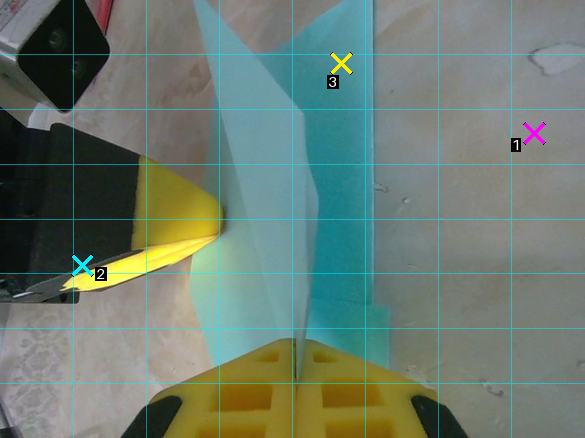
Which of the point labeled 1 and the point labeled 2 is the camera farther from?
I think the point labeled 2.

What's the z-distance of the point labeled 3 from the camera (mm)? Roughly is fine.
Close to 120 mm.

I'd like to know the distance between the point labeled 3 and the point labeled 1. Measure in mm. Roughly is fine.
They're about 66 mm apart.

